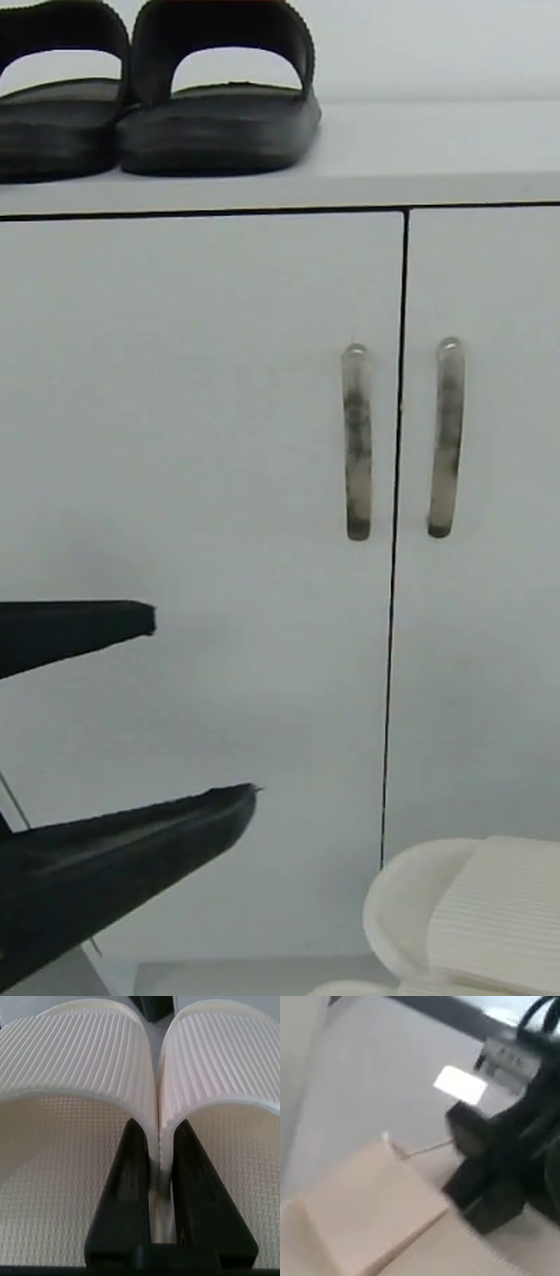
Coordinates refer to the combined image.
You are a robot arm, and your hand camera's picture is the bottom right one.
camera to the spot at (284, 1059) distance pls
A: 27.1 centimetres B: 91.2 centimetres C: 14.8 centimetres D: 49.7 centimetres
D
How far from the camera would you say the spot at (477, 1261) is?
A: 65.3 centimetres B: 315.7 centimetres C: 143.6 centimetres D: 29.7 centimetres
D
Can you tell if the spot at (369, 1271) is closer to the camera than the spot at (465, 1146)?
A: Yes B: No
A
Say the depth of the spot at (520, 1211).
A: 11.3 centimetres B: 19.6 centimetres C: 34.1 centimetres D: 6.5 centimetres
C
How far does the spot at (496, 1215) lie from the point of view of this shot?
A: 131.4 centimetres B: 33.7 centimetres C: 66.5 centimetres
B
